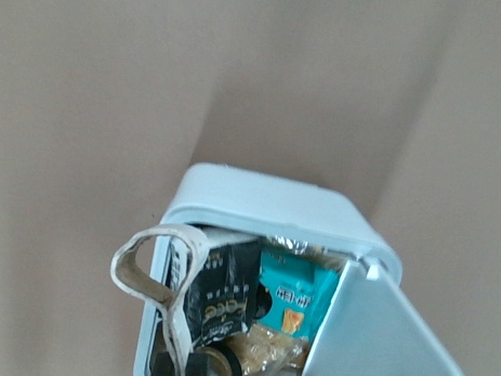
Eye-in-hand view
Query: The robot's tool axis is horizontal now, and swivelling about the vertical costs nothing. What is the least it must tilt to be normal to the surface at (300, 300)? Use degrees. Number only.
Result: 87
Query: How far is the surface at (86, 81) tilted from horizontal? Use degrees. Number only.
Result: 0
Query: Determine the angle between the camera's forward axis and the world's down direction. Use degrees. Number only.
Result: 18
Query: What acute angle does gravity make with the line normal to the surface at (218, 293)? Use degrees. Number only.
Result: 32
